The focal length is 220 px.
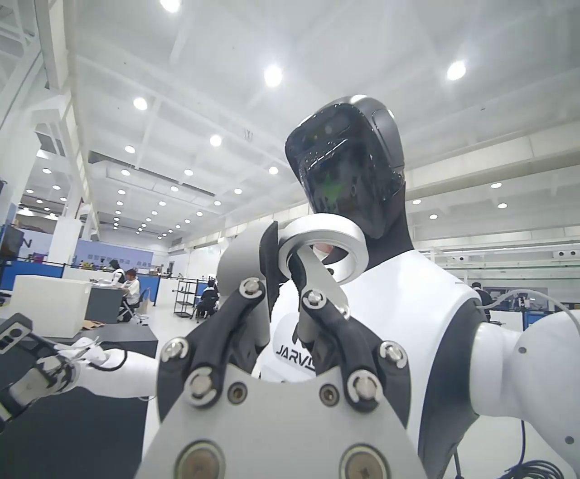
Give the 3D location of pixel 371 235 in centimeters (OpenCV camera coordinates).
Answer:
(13.7, -1.1, 33.0)

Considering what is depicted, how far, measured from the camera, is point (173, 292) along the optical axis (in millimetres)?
5895

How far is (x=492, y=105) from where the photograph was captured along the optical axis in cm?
319.2

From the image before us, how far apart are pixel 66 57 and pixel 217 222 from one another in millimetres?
5370

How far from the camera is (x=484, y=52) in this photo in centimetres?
259.9

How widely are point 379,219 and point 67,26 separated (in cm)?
517.6

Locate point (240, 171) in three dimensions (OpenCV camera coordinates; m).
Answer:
(-1.085, -1.840, 5.565)

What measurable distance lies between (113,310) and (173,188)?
4.907m

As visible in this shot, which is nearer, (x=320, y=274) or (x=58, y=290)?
(x=320, y=274)

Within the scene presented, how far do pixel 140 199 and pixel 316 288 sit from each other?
8.099 metres

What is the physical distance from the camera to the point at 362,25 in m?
2.652

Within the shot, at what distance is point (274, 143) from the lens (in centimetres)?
464.0

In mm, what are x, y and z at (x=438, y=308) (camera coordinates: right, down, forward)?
(160, 68, 216)

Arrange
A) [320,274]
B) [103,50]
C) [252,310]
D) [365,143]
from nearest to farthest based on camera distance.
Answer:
1. [252,310]
2. [320,274]
3. [365,143]
4. [103,50]

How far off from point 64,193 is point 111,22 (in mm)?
5423

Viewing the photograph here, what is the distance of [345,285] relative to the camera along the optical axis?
28.1 cm

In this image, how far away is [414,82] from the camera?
320.7cm

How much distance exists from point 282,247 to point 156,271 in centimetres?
718.1

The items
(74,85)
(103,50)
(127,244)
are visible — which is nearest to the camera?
(103,50)

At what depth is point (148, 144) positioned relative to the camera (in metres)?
4.934

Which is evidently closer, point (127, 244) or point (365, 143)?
point (365, 143)

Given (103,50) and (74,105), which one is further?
(74,105)

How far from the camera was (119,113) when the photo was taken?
4.165m
